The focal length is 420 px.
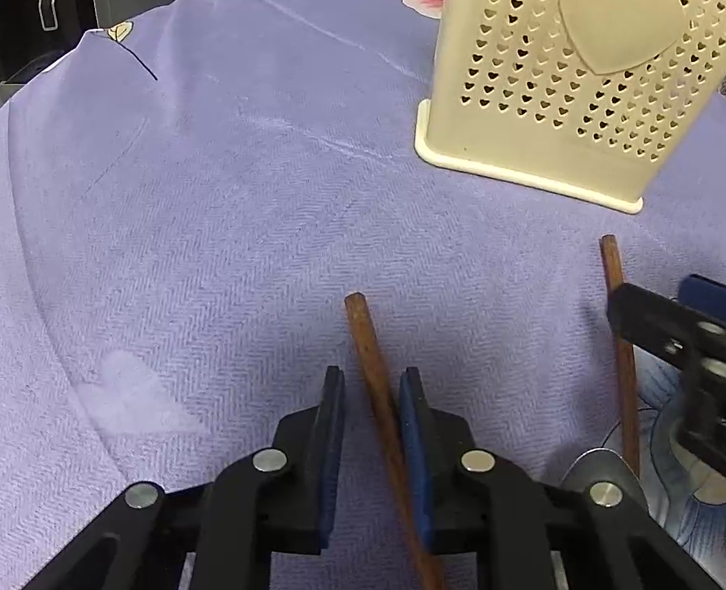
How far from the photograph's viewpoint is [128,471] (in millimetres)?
107

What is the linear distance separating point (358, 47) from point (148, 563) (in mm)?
303

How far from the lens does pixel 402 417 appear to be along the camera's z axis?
0.12 metres

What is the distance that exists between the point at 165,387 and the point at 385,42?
0.27 meters

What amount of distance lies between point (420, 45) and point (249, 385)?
0.27 m

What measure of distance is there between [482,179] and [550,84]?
0.06 metres

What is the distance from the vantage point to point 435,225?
17.3 cm

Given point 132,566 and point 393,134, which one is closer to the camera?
point 132,566

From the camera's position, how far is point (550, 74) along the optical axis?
0.15 meters

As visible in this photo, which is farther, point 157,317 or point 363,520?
point 157,317

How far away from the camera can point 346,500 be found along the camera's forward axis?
4.40 inches

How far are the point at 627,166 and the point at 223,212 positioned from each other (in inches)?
7.58

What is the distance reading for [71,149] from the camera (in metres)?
0.18

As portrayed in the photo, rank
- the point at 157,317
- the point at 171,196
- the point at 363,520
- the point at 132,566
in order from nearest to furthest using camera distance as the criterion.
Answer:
the point at 132,566 < the point at 363,520 < the point at 157,317 < the point at 171,196

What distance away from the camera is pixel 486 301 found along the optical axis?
154 millimetres

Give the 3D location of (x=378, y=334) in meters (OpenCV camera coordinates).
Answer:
(0.005, 0.013, 0.143)

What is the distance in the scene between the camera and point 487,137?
0.18 m

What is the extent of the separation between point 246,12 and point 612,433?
0.37 metres

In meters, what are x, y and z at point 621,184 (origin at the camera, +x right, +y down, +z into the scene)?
(0.134, -0.056, 0.185)

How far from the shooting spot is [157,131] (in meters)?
0.19

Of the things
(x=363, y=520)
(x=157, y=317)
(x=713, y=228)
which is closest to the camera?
(x=363, y=520)

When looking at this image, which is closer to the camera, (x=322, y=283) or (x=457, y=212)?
(x=322, y=283)

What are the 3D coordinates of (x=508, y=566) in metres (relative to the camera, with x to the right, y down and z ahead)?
(0.022, 0.042, 0.052)
